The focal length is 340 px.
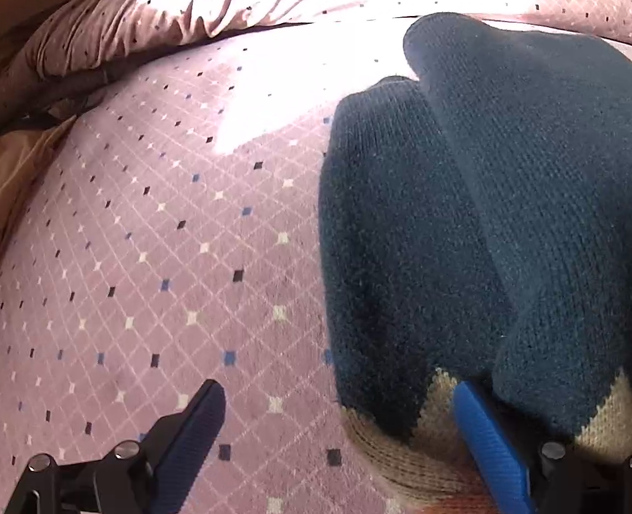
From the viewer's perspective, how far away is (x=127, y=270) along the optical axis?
222mm

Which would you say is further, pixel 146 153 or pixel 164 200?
pixel 146 153

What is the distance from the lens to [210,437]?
3.69 inches

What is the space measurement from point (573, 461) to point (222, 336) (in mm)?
168

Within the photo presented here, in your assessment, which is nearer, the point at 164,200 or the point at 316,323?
the point at 316,323

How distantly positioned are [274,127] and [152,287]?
0.16 metres

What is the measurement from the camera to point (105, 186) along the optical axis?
11.65 inches

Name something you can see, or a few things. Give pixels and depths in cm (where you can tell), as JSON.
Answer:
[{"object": "folded navy knit sweater", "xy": [557, 212]}, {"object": "purple bedspread", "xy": [142, 255], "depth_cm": 22.6}]

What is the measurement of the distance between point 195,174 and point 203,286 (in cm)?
11.1

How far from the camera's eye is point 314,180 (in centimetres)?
23.1

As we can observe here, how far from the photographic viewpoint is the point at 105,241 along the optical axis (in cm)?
24.8

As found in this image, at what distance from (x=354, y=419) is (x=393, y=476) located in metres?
0.03

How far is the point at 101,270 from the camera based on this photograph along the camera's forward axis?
231 millimetres

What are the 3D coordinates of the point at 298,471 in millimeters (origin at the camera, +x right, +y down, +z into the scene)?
(-9, 95, 130)

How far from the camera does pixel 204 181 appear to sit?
0.26 m

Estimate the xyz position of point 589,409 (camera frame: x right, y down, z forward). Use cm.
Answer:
(7.8, 4.2, 6.6)

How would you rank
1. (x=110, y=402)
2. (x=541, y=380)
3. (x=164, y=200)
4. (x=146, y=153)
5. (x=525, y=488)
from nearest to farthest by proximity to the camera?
(x=525, y=488) < (x=541, y=380) < (x=110, y=402) < (x=164, y=200) < (x=146, y=153)

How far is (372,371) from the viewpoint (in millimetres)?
122
